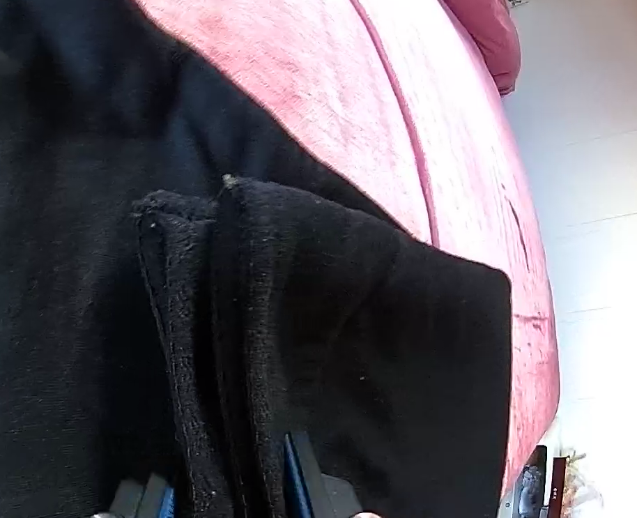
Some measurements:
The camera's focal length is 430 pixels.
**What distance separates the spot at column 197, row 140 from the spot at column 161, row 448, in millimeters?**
120

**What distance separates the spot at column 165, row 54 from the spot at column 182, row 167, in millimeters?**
53

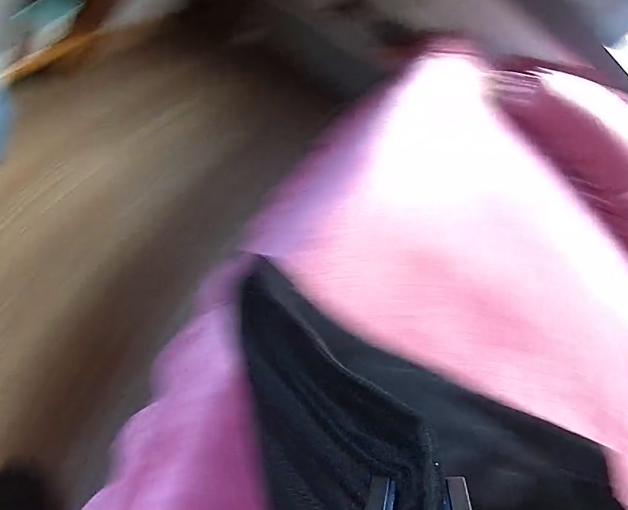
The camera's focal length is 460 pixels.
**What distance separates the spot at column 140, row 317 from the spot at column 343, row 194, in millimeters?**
506

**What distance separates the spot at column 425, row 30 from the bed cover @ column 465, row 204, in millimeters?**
1217

